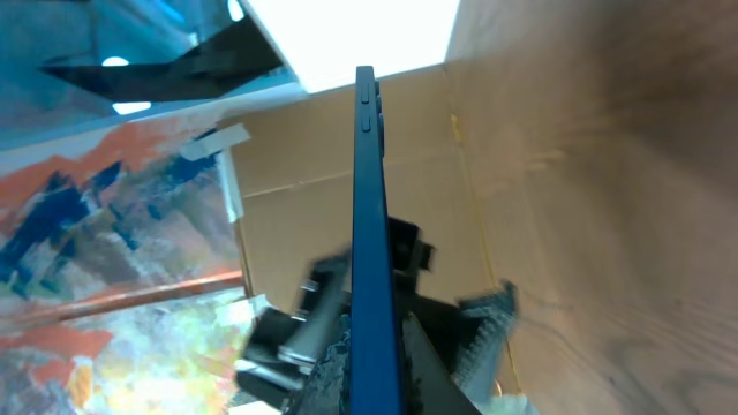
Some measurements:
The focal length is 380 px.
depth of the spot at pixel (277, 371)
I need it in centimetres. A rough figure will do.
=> 29 cm from the camera.
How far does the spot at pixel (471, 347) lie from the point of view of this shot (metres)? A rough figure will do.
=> Its depth is about 0.25 m.
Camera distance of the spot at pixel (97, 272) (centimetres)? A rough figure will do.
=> Somewhere near 96 cm.
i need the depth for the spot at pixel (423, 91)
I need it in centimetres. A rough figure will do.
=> 93 cm or so.
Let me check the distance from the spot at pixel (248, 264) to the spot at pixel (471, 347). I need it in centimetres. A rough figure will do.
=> My estimate is 78 cm.
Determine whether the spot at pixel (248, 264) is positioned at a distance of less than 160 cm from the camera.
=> yes
